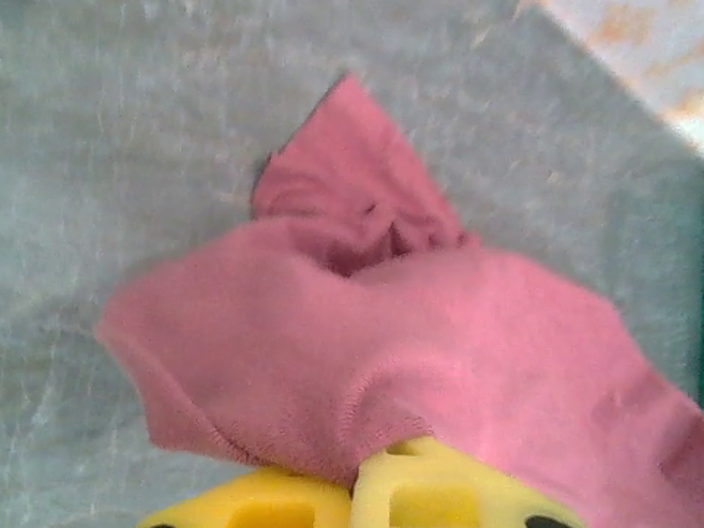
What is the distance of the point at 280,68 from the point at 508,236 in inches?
9.08

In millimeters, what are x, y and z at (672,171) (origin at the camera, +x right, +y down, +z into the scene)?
(356, -102, 635)

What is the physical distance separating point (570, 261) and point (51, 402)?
1.384 ft

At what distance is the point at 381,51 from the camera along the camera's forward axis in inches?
16.35

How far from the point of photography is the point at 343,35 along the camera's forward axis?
398 millimetres

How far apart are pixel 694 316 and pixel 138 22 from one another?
61.7 cm

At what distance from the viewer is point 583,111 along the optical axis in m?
0.550

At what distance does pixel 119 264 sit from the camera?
0.303 m

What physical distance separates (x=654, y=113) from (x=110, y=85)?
0.566 metres

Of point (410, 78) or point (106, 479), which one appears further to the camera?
point (410, 78)

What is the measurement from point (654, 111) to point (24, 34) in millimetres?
606

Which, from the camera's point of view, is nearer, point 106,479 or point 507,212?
point 106,479

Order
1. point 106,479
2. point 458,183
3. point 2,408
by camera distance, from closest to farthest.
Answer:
point 2,408
point 106,479
point 458,183

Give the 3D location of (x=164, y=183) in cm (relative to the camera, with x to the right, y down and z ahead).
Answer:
(-10.5, -4.5, 32.0)

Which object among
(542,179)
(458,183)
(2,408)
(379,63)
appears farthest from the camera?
(542,179)

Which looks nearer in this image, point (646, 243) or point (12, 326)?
point (12, 326)

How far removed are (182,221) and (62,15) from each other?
0.125 m

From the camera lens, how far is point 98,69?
30.5cm

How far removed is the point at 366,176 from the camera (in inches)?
15.56

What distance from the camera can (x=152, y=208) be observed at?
315mm

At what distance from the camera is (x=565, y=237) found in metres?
0.516

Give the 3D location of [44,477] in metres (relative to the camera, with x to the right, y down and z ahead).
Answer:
(-0.148, 0.103, 0.277)

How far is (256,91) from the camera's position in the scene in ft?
1.171
